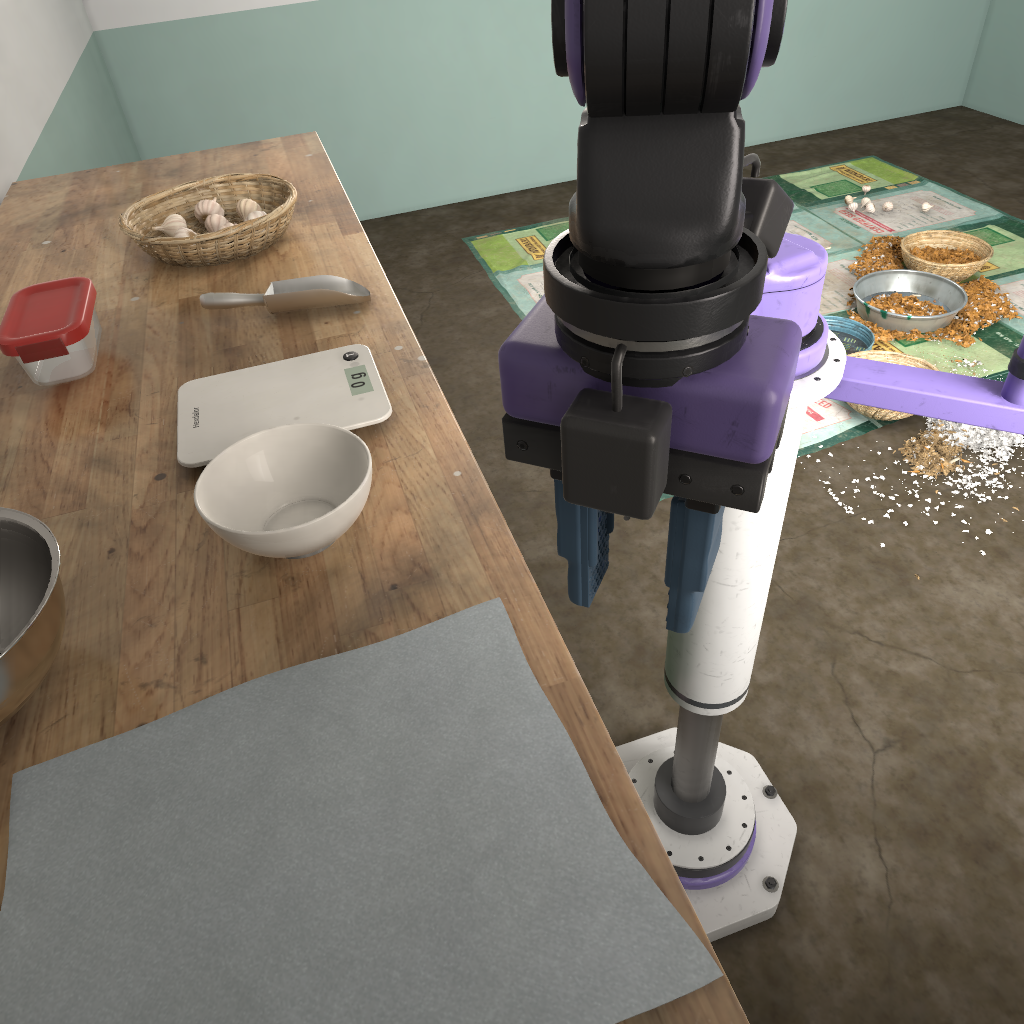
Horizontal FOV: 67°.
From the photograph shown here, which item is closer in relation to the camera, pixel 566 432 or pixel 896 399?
pixel 566 432

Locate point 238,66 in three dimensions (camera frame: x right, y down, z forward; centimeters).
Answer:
(-113.1, -184.1, 321.8)

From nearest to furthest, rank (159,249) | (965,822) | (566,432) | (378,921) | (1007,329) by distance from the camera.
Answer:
(566,432), (378,921), (159,249), (965,822), (1007,329)

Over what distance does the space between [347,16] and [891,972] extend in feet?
11.995

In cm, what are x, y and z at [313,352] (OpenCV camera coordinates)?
(-24.3, -19.5, 95.3)

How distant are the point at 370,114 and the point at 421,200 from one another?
1.461 ft

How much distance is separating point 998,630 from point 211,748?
1694mm

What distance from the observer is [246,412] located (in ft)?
2.722

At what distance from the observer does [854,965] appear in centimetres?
121.8

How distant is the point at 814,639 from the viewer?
1694 mm

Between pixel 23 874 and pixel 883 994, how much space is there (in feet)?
4.033

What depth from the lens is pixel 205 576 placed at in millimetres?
672

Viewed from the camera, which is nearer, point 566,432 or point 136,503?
point 566,432

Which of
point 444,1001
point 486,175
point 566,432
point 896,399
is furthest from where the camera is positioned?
point 486,175

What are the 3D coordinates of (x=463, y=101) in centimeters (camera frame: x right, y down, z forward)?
(-22.2, -188.1, 356.9)

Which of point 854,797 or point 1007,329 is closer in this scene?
point 854,797

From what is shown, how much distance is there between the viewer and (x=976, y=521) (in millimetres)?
1925

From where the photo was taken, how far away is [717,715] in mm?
1106

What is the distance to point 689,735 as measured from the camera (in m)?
1.144

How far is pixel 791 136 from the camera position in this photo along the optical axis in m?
4.183

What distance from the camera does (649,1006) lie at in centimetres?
40.4

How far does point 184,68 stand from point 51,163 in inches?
62.27

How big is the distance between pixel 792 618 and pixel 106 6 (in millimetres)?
3306
